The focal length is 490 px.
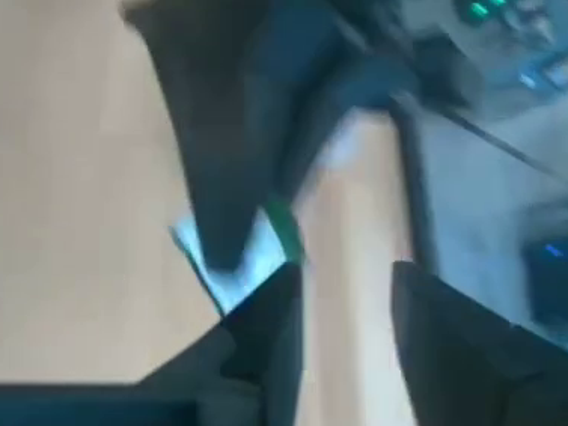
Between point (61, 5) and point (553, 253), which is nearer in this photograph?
point (61, 5)

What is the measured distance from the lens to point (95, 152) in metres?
0.303

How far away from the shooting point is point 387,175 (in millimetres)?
515

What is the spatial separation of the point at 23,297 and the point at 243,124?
18.6cm

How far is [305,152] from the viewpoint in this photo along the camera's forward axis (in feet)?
0.451

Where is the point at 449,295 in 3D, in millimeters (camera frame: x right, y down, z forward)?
(28, 14, 82)

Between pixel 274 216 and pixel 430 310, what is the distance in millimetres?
69

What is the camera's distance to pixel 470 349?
2.64 inches

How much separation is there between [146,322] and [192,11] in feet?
0.686

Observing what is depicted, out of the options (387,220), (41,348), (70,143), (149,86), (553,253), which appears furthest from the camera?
(553,253)

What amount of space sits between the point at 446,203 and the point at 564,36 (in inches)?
58.57

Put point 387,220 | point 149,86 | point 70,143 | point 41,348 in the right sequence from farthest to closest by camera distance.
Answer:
point 387,220
point 149,86
point 70,143
point 41,348

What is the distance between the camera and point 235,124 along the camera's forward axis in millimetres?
136

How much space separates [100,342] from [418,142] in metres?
0.420

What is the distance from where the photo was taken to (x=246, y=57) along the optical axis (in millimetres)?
136

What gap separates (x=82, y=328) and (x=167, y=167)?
11.9cm

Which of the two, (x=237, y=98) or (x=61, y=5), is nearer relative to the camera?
(x=237, y=98)

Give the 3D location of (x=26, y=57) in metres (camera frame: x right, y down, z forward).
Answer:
(-0.154, -0.093, 0.289)

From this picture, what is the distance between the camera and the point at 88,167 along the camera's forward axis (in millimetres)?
297

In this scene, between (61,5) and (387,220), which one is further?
(387,220)

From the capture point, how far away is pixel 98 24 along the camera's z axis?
32.7cm

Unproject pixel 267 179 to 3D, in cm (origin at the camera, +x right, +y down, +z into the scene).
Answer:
(-0.5, -1.0, 14.0)

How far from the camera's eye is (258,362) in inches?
2.71
